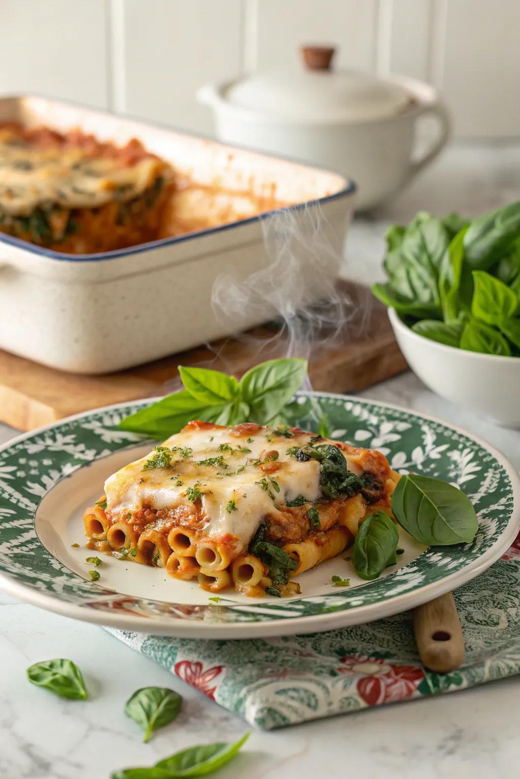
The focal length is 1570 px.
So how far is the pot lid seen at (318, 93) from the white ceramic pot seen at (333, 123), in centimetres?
About 4 cm apart.
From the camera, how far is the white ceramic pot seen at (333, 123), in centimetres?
It's about 140 cm away.
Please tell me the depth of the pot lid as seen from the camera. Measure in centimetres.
Around 141 cm.
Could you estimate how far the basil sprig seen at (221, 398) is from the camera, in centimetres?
95 cm, roughly.
